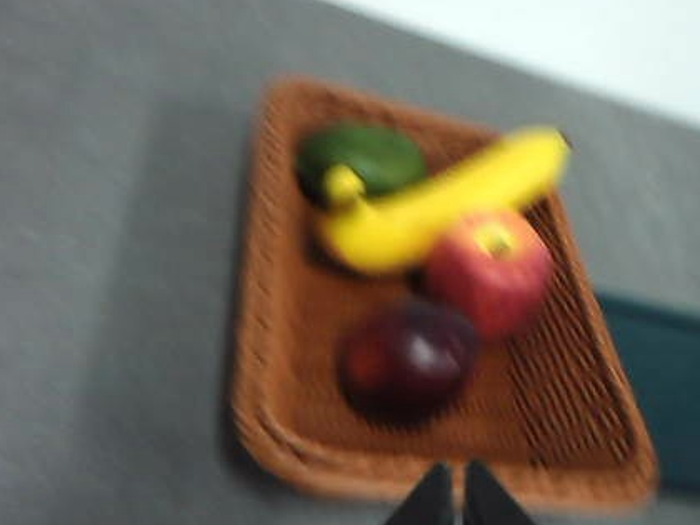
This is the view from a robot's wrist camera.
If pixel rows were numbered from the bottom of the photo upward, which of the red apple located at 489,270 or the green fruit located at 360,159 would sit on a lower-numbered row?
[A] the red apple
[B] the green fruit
A

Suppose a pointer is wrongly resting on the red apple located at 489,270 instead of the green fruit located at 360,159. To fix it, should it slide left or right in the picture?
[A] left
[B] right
A

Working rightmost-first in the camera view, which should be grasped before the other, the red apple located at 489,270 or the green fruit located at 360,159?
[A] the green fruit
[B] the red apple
B

